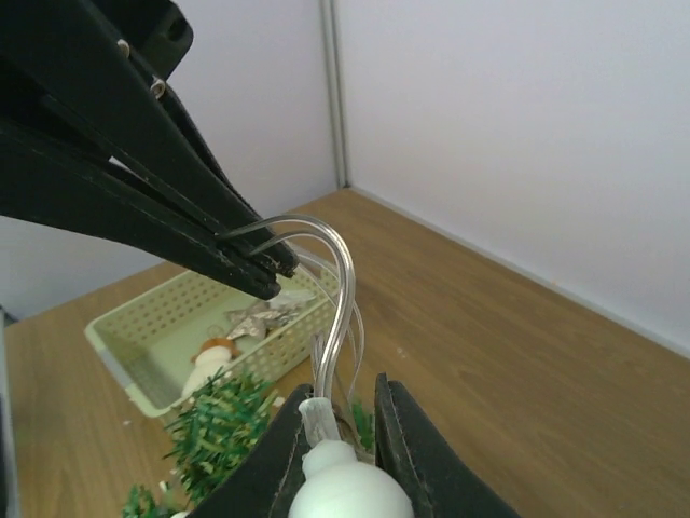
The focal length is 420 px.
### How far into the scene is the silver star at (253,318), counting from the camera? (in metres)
about 0.614m

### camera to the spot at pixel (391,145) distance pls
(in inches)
about 33.7in

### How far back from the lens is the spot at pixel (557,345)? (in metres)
about 0.555m

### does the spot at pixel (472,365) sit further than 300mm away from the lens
yep

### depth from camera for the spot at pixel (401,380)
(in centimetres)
about 53.0cm

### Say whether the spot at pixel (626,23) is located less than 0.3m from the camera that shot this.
nope

